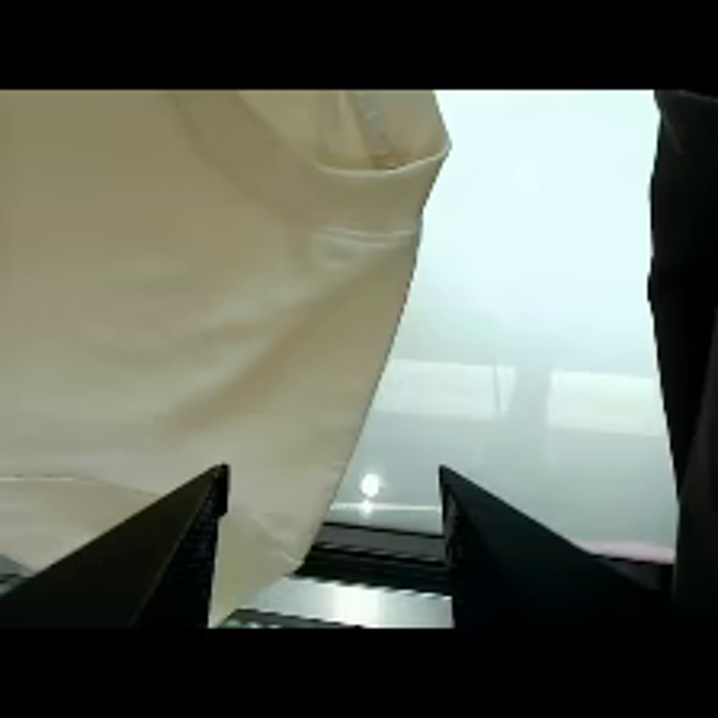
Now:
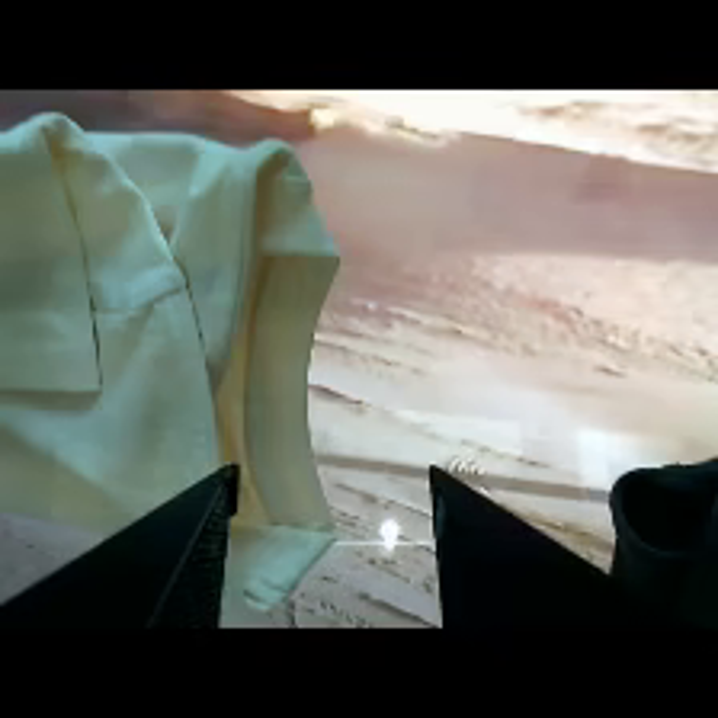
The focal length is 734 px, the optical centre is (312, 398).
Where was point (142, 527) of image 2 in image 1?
on the gripper
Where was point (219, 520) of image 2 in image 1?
on the gripper
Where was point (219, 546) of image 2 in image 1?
on the gripper
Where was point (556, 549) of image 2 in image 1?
on the gripper
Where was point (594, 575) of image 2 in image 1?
on the gripper
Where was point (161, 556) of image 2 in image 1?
on the gripper
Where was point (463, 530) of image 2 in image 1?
on the gripper
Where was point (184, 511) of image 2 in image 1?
on the gripper
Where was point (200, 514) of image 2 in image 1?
on the gripper
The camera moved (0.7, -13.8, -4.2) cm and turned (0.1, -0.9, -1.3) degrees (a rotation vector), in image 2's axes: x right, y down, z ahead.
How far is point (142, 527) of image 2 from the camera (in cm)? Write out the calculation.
In image 1: it moves with the camera, so can't triangulate
Depth ≈ 12.9 cm
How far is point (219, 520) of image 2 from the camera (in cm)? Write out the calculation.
In image 1: it moves with the camera, so can't triangulate
Depth ≈ 14.6 cm
